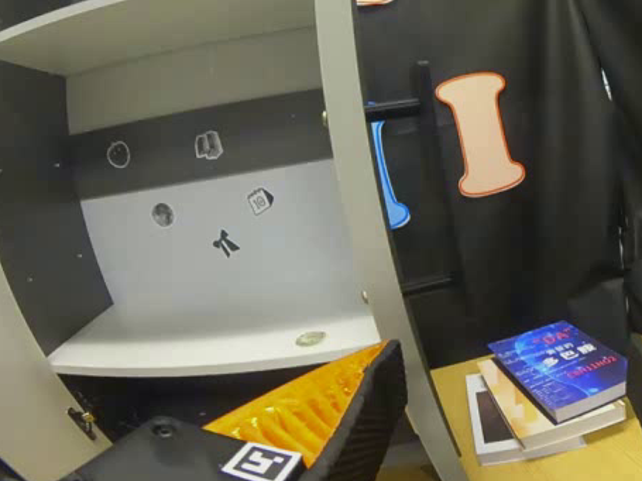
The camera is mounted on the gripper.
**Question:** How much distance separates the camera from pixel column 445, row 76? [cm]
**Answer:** ~91.6 cm

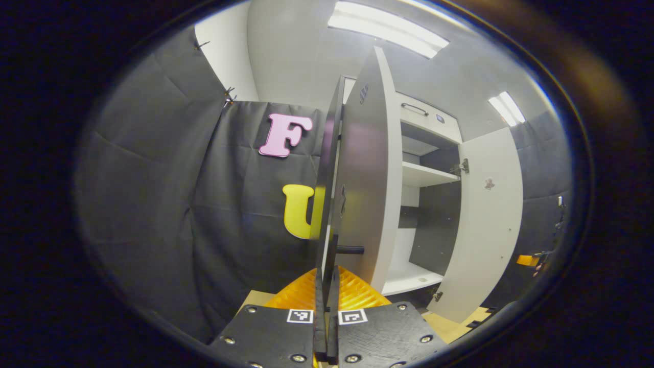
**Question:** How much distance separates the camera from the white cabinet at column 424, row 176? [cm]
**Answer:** ~22.3 cm

